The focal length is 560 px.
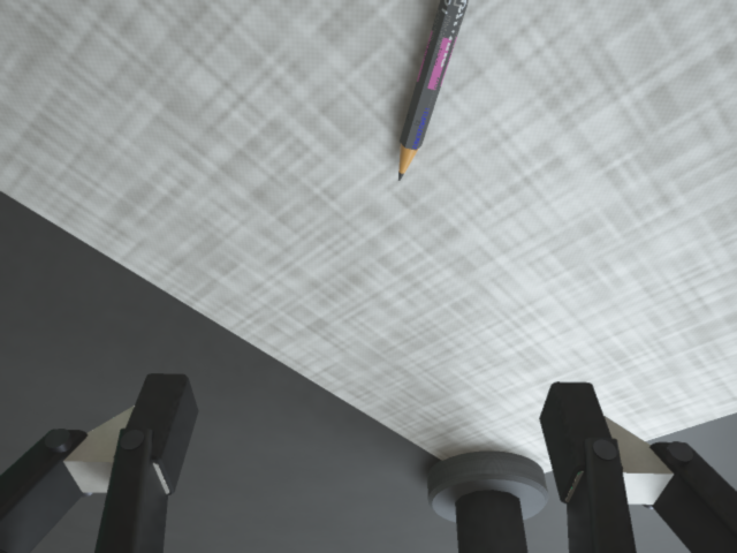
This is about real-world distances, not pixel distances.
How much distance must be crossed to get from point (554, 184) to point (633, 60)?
0.057 meters

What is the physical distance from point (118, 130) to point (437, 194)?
0.135 metres

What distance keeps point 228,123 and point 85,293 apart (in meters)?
0.142

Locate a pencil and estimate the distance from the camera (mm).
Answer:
[430, 78], 198 mm

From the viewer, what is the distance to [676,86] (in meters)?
0.206

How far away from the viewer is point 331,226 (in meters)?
0.260

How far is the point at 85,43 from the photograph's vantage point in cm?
20.3

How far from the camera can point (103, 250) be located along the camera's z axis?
277mm

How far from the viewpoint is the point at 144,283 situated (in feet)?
0.964

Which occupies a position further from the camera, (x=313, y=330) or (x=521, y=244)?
(x=313, y=330)

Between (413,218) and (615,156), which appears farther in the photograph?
(413,218)

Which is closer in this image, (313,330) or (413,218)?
(413,218)

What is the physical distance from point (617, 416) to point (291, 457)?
0.234 metres

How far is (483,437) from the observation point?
391 mm

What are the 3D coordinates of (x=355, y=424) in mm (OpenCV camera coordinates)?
(-9, 103, 387)

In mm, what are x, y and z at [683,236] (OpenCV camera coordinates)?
(144, -18, 256)

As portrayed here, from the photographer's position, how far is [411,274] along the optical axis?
11.03 inches

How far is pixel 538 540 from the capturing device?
0.524 m
